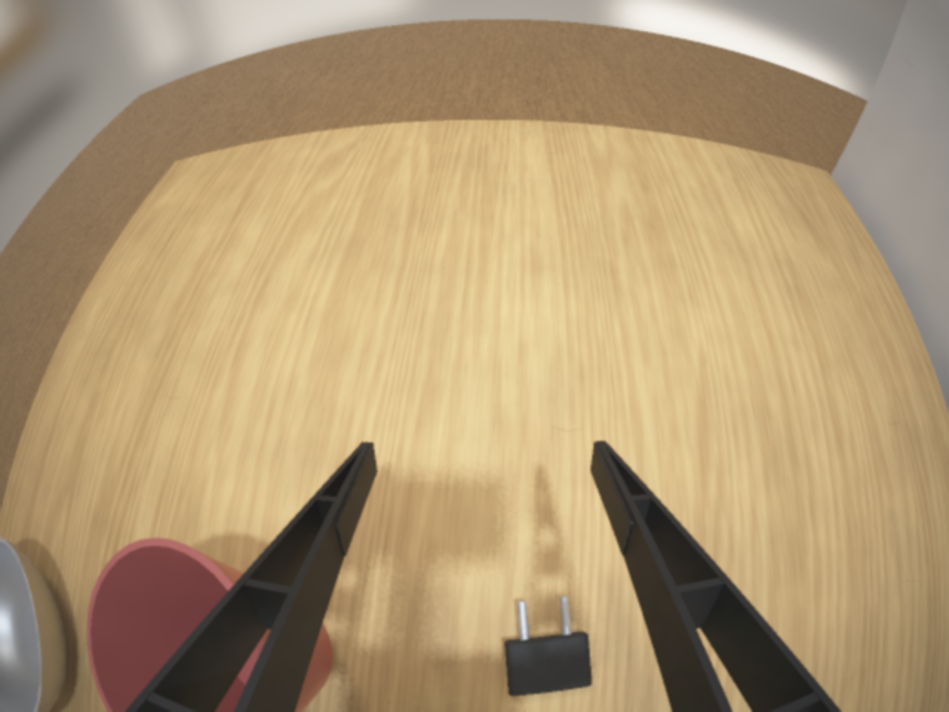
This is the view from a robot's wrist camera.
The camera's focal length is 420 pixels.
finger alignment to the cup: left: 0.140 metres, down: 0.081 metres
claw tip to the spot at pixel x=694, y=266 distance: 0.232 metres
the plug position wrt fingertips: right: 0.029 metres, down: 0.101 metres, back: 0.007 metres
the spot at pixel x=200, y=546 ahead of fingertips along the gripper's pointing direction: 0.034 metres
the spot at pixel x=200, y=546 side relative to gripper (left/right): left
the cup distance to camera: 0.123 metres
